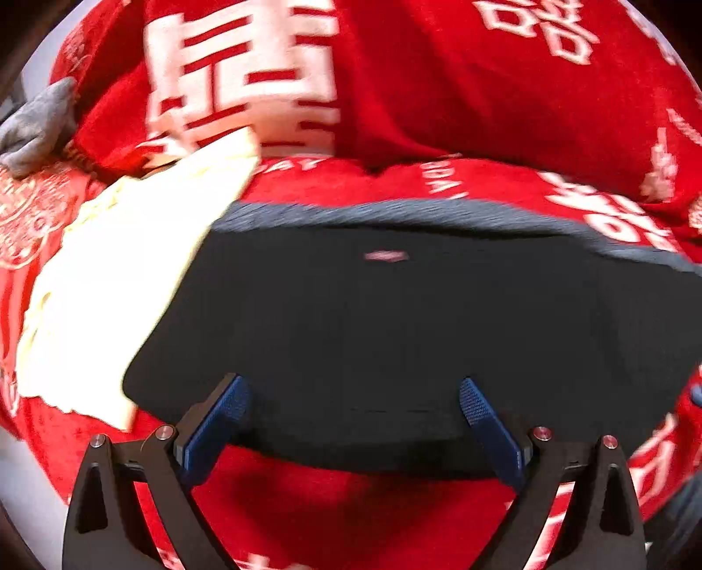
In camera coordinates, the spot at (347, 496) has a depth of 10.5 centimetres.
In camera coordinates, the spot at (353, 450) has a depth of 11.5 centimetres.
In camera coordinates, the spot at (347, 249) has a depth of 17.9 centimetres.
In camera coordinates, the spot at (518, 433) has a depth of 6.5 centimetres.
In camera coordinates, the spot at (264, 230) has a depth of 18.8 centimetres.
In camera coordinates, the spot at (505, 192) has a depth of 28.1 centimetres.
